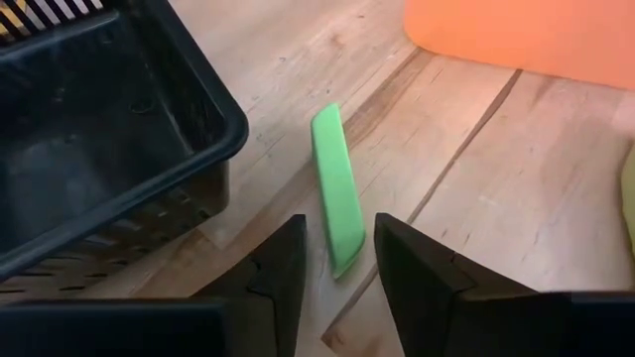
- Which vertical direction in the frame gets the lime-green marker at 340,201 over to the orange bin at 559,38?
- Up.
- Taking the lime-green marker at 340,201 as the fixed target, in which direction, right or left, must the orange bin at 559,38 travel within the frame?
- Left.
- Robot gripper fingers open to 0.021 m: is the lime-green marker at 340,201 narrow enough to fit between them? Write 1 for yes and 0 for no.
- 1
